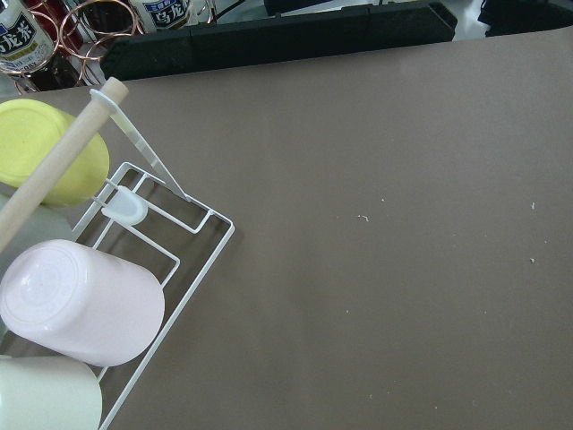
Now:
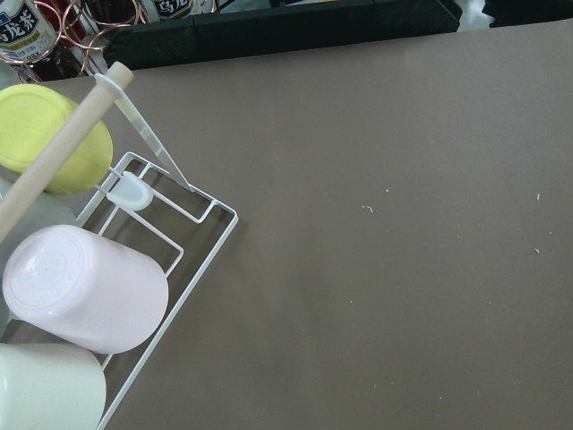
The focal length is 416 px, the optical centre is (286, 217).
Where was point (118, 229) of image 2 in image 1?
[113, 242]
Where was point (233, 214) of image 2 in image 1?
[229, 224]
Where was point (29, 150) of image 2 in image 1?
[24, 165]
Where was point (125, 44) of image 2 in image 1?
[122, 54]
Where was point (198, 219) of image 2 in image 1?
[194, 230]
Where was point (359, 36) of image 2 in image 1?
[354, 45]
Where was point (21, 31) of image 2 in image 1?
[19, 42]
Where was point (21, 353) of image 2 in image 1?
[16, 367]
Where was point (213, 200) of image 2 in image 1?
[209, 210]
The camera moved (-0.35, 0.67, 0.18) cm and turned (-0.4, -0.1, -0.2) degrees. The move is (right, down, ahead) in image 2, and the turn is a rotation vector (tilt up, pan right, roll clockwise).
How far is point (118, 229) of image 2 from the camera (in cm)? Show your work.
Same point in image 1: (113, 242)
Lens distortion: small
Without the rotation = (113, 242) rotated by (0.4, 0.1, 0.2) degrees = (114, 238)
Shift in y = 238 - 229 = 9 px, too small to triangulate
Estimated depth ~ 40.5 cm
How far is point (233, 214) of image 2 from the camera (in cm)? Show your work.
Same point in image 1: (229, 224)
Lens distortion: small
Without the rotation = (229, 224) rotated by (0.4, 0.1, 0.2) degrees = (230, 221)
Shift in y = 221 - 214 = 7 px, too small to triangulate
Estimated depth ~ 40.7 cm
